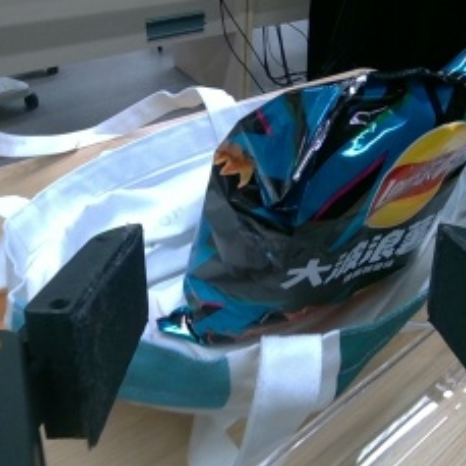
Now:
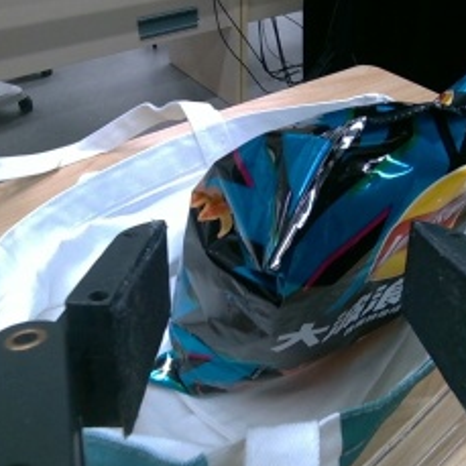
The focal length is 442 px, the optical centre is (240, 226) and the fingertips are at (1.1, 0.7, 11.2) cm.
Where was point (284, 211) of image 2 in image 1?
[300, 149]
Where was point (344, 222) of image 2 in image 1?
[349, 163]
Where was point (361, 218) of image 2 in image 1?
[363, 160]
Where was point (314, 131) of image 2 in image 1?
[327, 84]
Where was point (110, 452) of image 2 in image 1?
[146, 354]
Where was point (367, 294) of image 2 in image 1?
[364, 240]
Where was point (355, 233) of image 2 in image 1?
[356, 173]
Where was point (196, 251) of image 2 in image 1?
[218, 202]
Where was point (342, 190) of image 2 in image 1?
[348, 137]
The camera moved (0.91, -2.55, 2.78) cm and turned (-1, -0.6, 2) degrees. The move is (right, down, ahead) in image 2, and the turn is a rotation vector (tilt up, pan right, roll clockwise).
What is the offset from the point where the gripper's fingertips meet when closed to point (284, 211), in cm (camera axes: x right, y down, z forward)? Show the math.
Match in image 1: (300, 149)
Lens distortion: small
Corrected for the turn = (300, 149) rotated by (1, 0.6, -2) degrees = (302, 139)
Shift in y = 139 - 211 = -72 px
Pixels from centre = 139 - 226 = -87 px
Depth = (focal length × move down - pixels from centre × move ahead) / shift = (442 × (-2.55) - (-87) × 2.78) / (-72) = (-1127.1 - (-241.86)) / (-72) = -885.24 / (-72) = 12.3 cm
Right of the camera = (x - centre x) × depth / focal length = (284 - 240) × 12.3 / 442 = 1.2 cm
Down from the camera = (y - centre y) × depth / focal length = (211 - 226) × 12.3 / 442 = -0.4 cm
From the fingertips = (right, down, depth) - fingertips = (1.2, -0.4, 12.3) - (1.1, 0.7, 11.2) = (0.1, -1.1, 1.1) cm
Would the fingertips close on that exact spot? maybe
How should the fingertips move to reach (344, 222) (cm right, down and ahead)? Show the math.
Match in image 1: (349, 163)
Lens distortion: small
Corrected for the turn = (349, 163) rotated by (1, 0.6, -2) degrees = (352, 151)
Shift in y = 151 - 222 = -71 px
Pixels from centre = 151 - 226 = -75 px
Depth = (focal length × move down - pixels from centre × move ahead) / shift = (442 × (-2.55) - (-75) × 2.78) / (-71) = (-1127.1 - (-208.5)) / (-71) = -918.6 / (-71) = 12.9 cm
Right of the camera = (x - centre x) × depth / focal length = (344 - 240) × 12.9 / 442 = 3.0 cm
Down from the camera = (y - centre y) × depth / focal length = (222 - 226) × 12.9 / 442 = -0.1 cm
From the fingertips = (right, down, depth) - fingertips = (3.0, -0.1, 12.9) - (1.1, 0.7, 11.2) = (1.9, -0.8, 1.7) cm
Would the fingertips close on that exact spot? no
